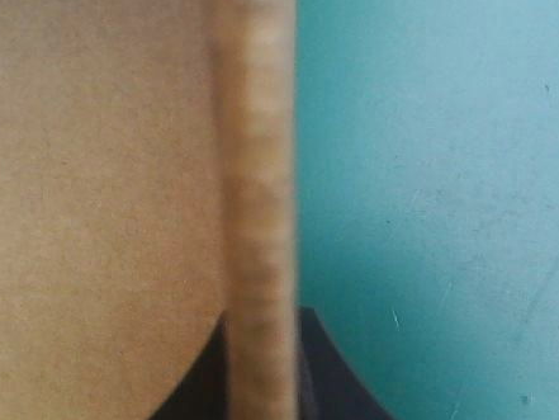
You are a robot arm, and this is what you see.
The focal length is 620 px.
1. Which would the camera see as farther away: the surface at (519, 278) or the surface at (372, 406)?
The surface at (519, 278)
2. distance from camera to the surface at (394, 98)?
38.8 centimetres
3. Distance of the surface at (482, 194) from the lens?
36.2 centimetres
4. distance from the surface at (394, 98) to the surface at (519, 278)?
12.8 centimetres
5. camera to the surface at (524, 414) distance pls
33.4 centimetres
